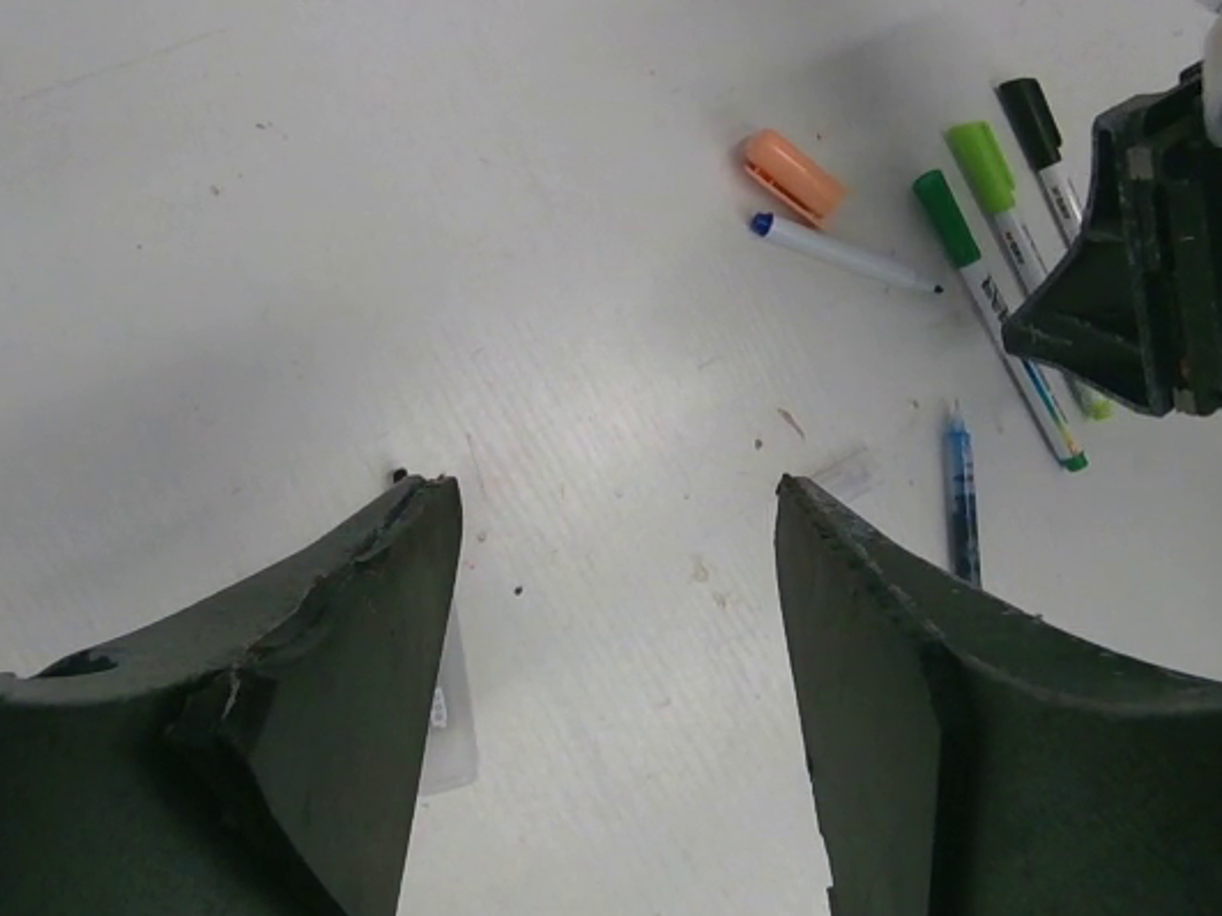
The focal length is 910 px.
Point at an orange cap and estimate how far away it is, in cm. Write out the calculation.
Location: (804, 187)
Edges: (747, 140), (833, 210)
Apparent size = √((833 - 747)² + (210 - 140)²) = 111 px
True size ≈ 4.2 cm
Distance from the camera = focal length × true size / apparent size = 910 × 4.2 / 111 = 34.4 cm
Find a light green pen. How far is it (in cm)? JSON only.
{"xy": [972, 141], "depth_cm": 37.7}
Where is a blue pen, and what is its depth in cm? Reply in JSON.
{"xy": [958, 436], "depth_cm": 36.6}
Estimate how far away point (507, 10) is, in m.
0.332
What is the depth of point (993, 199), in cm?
38.1
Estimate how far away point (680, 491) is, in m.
0.333
